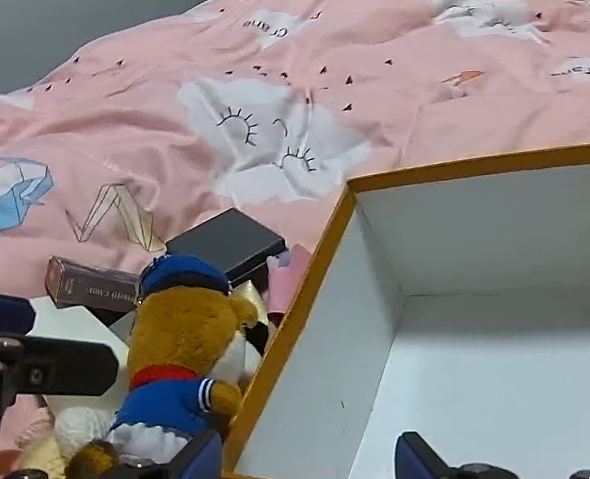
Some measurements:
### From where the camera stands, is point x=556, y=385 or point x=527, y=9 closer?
point x=556, y=385

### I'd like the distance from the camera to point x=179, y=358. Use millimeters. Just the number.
223

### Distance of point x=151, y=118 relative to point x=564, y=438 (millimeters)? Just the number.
499

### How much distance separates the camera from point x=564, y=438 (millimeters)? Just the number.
249

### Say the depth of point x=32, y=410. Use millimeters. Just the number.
263

